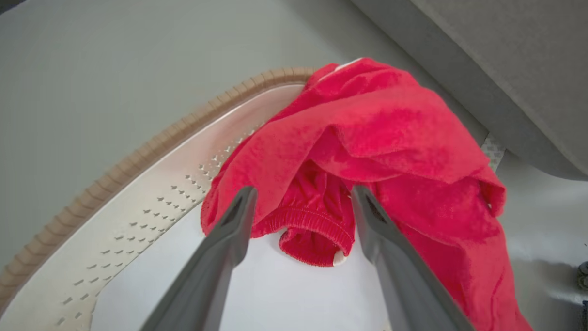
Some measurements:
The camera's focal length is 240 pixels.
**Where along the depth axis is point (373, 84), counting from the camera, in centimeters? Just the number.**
15.6

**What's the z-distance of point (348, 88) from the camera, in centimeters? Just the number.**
15.8

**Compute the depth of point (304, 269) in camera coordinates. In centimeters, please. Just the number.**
22.2

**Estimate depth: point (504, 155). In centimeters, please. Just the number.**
37.8

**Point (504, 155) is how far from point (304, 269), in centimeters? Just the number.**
39.4

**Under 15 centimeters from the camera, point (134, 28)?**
no

